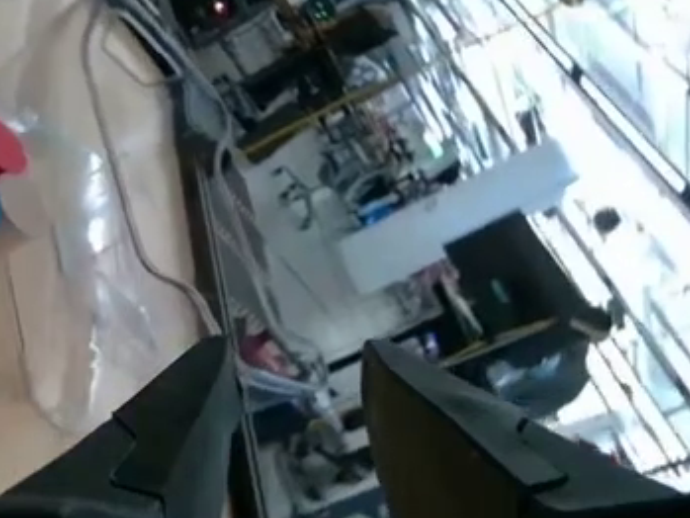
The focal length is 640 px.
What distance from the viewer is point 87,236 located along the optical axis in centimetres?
42.0

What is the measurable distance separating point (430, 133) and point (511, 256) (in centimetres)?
148.6

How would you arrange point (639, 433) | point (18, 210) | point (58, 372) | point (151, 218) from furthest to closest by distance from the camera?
point (639, 433), point (151, 218), point (58, 372), point (18, 210)

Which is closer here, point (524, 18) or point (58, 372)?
point (58, 372)

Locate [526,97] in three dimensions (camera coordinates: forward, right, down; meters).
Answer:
(4.436, 1.179, -1.067)

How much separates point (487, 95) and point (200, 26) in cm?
198.7

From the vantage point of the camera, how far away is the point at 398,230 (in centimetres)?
436.6

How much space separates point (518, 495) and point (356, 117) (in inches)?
177.50

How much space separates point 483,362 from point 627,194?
1.942 metres

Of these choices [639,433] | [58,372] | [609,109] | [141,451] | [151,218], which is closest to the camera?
[141,451]

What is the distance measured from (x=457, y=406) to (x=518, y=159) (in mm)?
4481

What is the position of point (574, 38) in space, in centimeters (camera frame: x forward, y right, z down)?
(445.7, 148.6, -145.5)

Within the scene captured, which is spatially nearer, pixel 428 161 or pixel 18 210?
pixel 18 210

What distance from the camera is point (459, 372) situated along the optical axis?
3.069m

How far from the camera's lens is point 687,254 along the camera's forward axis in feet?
13.568

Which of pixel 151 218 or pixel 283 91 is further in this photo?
pixel 283 91

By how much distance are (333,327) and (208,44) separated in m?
2.089

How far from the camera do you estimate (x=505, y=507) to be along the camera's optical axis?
67 mm

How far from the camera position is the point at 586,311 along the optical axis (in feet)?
9.539

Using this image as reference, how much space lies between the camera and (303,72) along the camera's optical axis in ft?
14.011

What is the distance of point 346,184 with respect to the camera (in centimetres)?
441.4

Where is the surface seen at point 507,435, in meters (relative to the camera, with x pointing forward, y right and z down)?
(0.074, 0.017, 0.019)

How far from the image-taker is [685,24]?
385.3 cm
